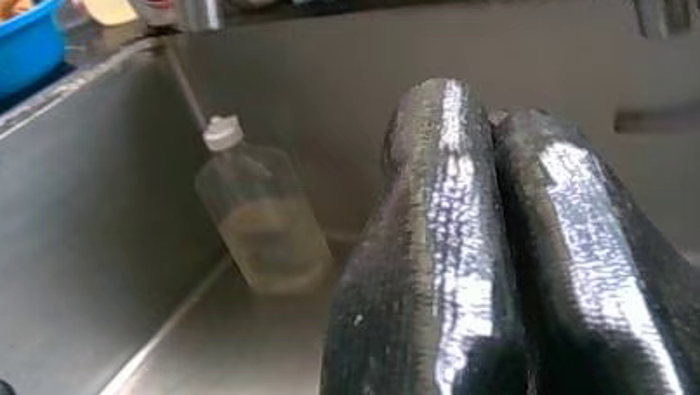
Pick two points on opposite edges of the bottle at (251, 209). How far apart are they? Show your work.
Real size ≈ 8.0 cm
Opposite edges: (218, 227), (299, 184)
Size in the image = √((299 - 218)² + (227 - 184)²) = 92 px
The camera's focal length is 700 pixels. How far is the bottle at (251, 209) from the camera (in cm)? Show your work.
Distance from the camera = focal length × real size / size in the image = 700 × 8.0 / 92 = 60.9 cm
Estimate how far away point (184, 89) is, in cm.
62.3
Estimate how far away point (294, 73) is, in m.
0.572
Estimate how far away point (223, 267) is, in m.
0.655
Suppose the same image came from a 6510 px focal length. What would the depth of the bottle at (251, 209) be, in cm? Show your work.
Distance from the camera = focal length × real size / size in the image = 6510 × 8.0 / 92 = 566.1 cm
